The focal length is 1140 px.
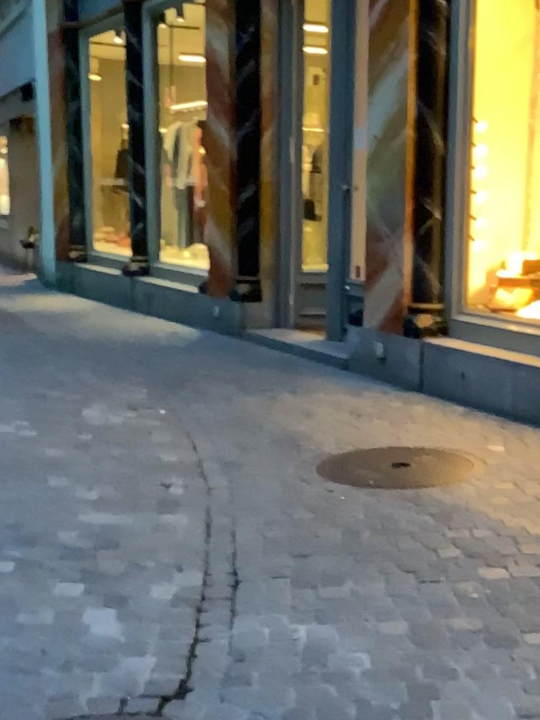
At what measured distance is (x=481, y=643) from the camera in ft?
10.4

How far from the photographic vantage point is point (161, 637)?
3289mm

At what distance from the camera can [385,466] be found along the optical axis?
4.90m

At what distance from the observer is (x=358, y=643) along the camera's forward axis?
10.5 ft

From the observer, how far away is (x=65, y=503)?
4461 mm

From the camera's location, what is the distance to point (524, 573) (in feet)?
12.1

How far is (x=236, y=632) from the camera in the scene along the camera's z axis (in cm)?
331
